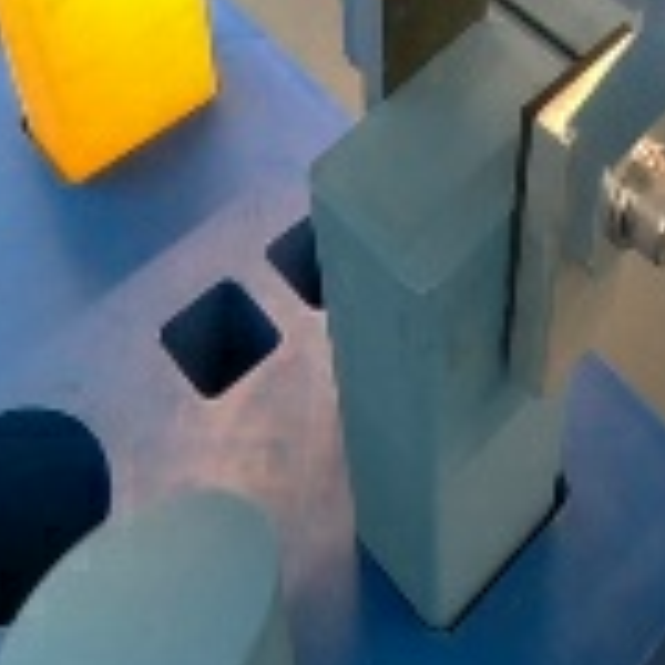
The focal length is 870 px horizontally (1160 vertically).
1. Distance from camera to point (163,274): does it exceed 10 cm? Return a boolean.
true
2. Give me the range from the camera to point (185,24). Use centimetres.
about 24.5 cm
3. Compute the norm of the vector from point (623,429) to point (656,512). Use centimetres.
about 1.8 cm
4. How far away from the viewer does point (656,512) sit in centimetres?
about 18.2 cm
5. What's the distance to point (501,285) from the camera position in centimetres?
about 13.3 cm
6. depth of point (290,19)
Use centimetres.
about 37.2 cm
